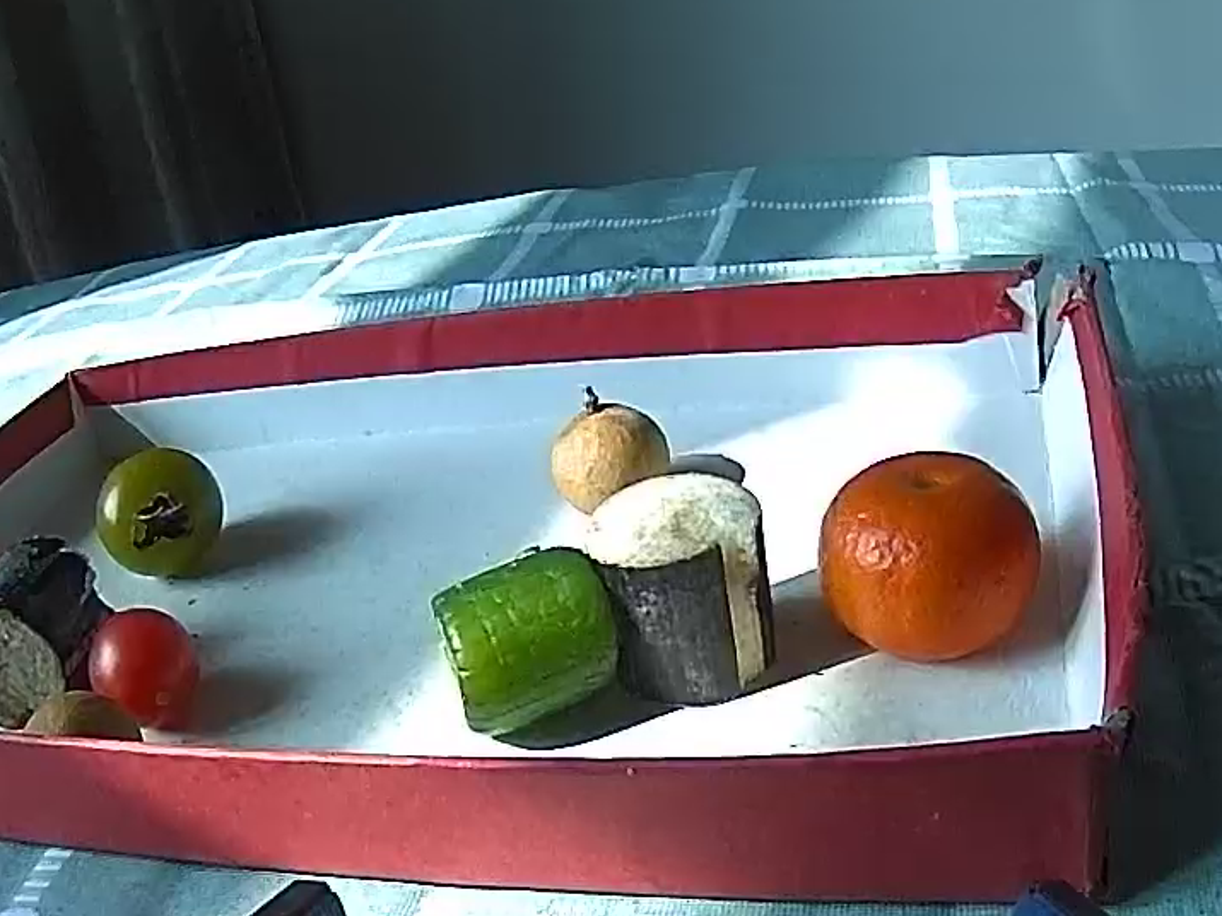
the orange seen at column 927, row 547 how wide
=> 4.2 cm.
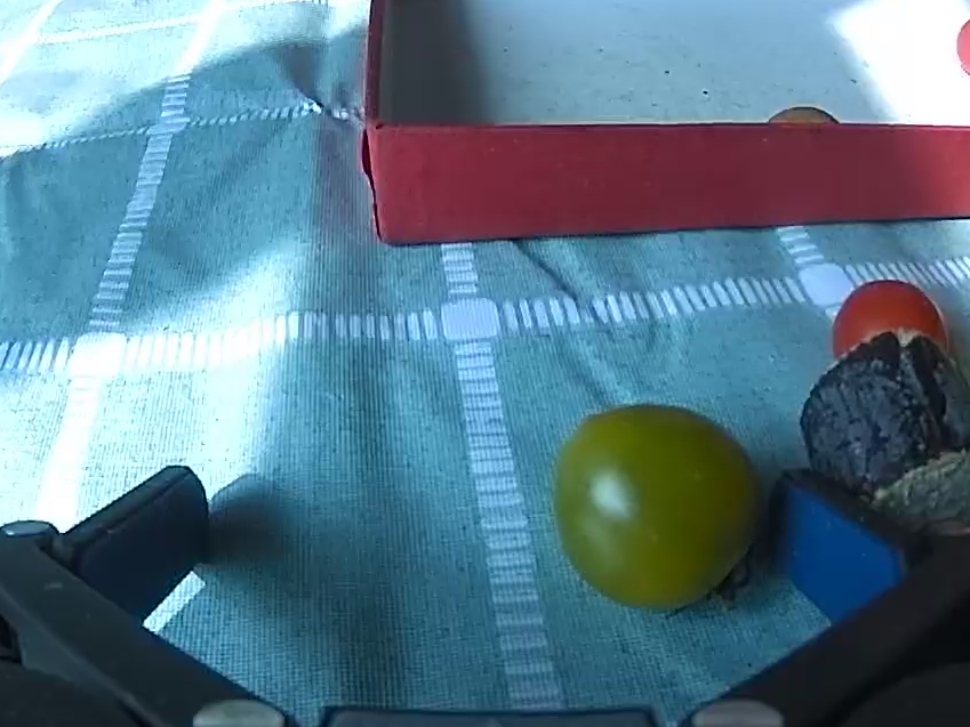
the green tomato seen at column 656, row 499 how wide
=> 3.3 cm.
